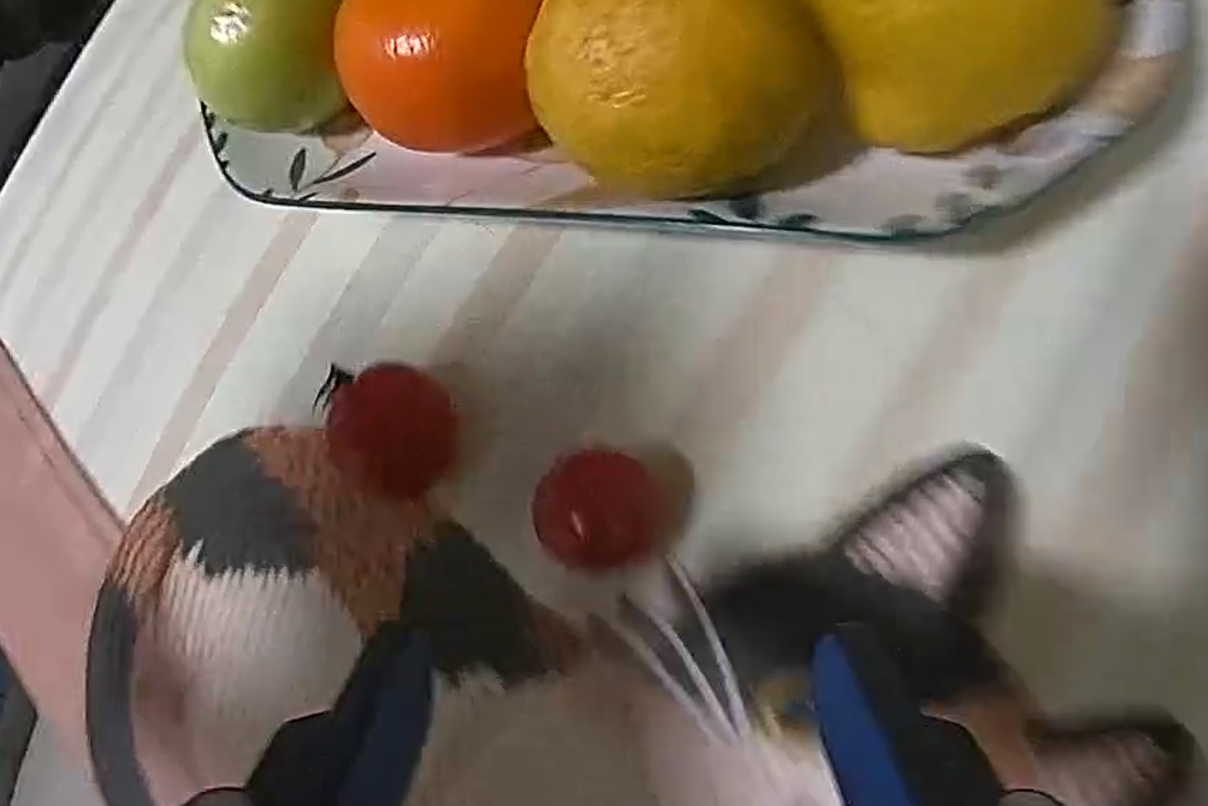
Input: Is the leaf-patterned plate at (850, 193) closer to the image's right edge than to its left edge?
Output: Yes.
Input: To centre the small smooth red fruit at (394, 429) by extending the frame, which side should I extend, left or right?
Output: Left.
